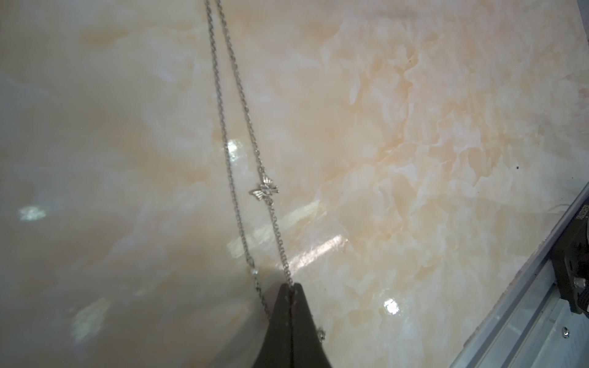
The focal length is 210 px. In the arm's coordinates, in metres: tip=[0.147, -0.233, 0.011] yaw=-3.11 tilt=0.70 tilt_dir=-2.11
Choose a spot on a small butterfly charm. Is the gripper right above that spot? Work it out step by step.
Small butterfly charm: pixel (265, 190)
Spot straight below the gripper: (287, 291)
Error right in the picture ≈ -0.012 m
Error up in the picture ≈ 0.045 m
Picture right, in the arm's axes = (cos(yaw), sin(yaw)) = (cos(-3.11), sin(-3.11)) = (-1.000, -0.032)
Picture up, in the arm's axes = (-sin(yaw), cos(yaw)) = (0.032, -1.000)
Move = error right × picture right + error up × picture up = -0.012 × (-1.000, -0.032) + 0.045 × (0.032, -1.000) = (0.013, -0.045) m
Goal = tip + move = (0.147, -0.233) + (0.013, -0.045) = (0.160, -0.278) m
Length of the move = √(0.013² + (-0.045)²) = 0.047 m
Lined up (within 0.02 m)? 0.047 ≥ 0.02, so no
